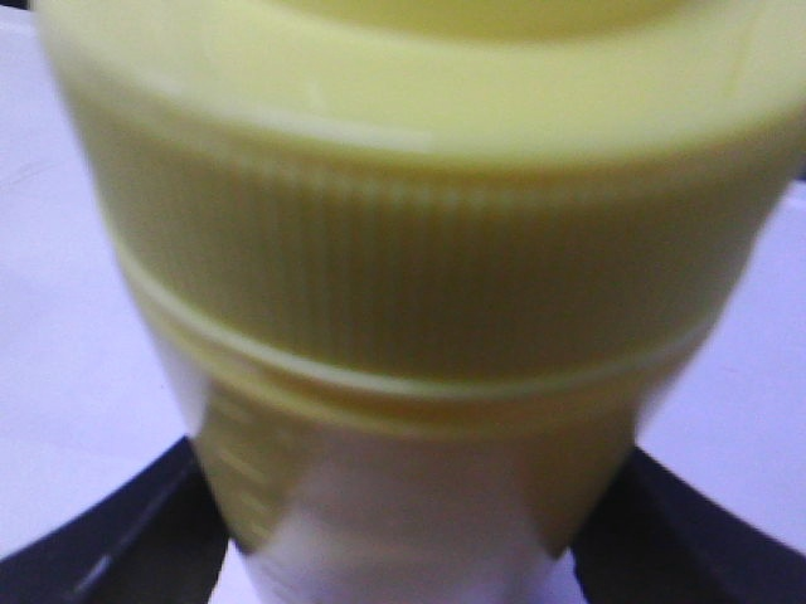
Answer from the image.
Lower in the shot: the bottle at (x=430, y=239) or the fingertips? The fingertips
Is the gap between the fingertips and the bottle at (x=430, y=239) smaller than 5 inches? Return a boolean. True
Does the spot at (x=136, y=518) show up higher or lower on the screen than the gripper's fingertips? Lower
